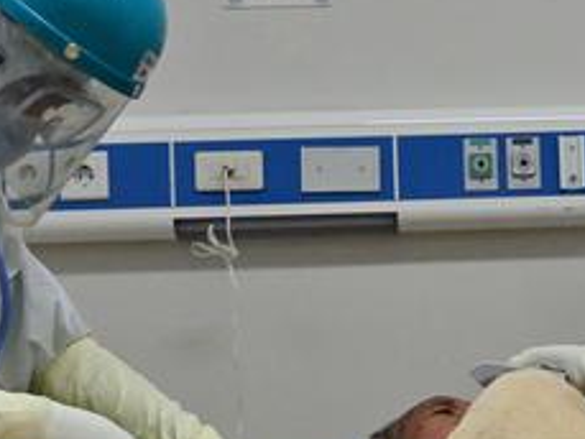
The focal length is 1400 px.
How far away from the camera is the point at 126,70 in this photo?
1.56 m

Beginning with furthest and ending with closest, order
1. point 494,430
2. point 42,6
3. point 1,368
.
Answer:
point 1,368
point 42,6
point 494,430

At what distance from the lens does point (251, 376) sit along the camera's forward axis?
2573mm

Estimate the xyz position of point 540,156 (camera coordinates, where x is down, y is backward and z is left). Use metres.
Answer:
(-0.11, -2.53, -0.45)

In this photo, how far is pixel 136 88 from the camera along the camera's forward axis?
159 centimetres

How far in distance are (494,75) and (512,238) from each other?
1.00 feet

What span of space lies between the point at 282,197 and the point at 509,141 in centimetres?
42

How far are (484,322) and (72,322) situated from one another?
2.86 ft

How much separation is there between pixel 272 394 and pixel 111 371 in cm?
62

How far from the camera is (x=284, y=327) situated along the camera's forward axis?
101 inches

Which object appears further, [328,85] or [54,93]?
[328,85]

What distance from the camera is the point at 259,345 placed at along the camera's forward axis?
257cm

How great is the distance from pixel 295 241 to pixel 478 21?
0.53 meters

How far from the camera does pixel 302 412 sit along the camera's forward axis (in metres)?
2.57

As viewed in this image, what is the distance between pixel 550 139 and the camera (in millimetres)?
2532

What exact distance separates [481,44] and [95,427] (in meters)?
1.32

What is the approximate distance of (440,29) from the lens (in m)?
2.61

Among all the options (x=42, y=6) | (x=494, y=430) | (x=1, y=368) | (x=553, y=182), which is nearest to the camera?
(x=494, y=430)

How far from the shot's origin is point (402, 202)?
2.53 m

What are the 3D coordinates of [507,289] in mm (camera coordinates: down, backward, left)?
(130, -2569, -397)

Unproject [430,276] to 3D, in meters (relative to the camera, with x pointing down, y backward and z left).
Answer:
(0.11, -2.58, -0.26)

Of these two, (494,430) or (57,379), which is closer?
(494,430)
